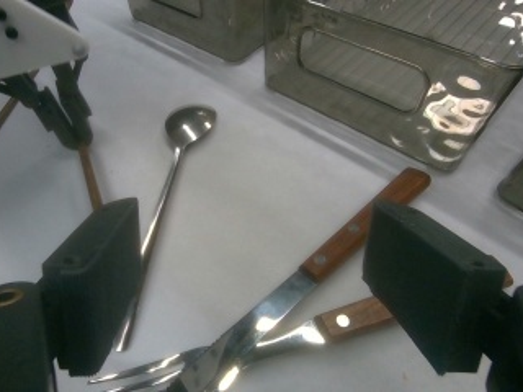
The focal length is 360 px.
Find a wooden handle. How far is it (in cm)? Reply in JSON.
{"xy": [362, 316], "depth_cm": 16.2}
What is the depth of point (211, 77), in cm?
29.8
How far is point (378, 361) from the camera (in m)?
0.16
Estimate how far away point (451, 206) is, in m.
0.20
